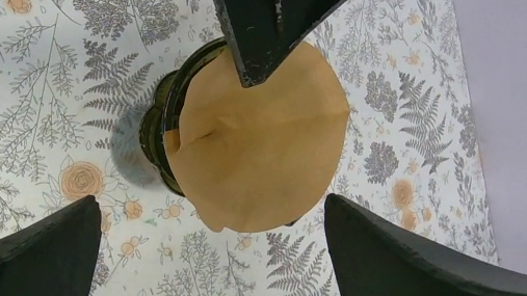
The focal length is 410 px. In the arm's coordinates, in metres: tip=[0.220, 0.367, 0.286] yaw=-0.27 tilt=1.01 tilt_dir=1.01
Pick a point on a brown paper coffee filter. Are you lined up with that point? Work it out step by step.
Brown paper coffee filter: pixel (254, 154)
Where the gripper would land, going straight down: (99, 195)
Gap right in the image ~ 0.048 m
Gap up in the image ~ 0.025 m
Image right, in the arm's axes = (cos(yaw), sin(yaw)) = (cos(-0.27), sin(-0.27)) = (0.964, -0.267)
Image up, in the arm's axes = (-sin(yaw), cos(yaw)) = (0.267, 0.964)
Move = gap right * image right + gap up * image up = 0.048 * (0.964, -0.267) + 0.025 * (0.267, 0.964) = (0.053, 0.011) m
New position = tip + move = (0.220, 0.367) + (0.053, 0.011) = (0.273, 0.378) m
Length of the move = sqrt(0.053**2 + 0.011**2) = 0.054 m
Lined up (within 0.02 m)? 0.054 >= 0.02, so no
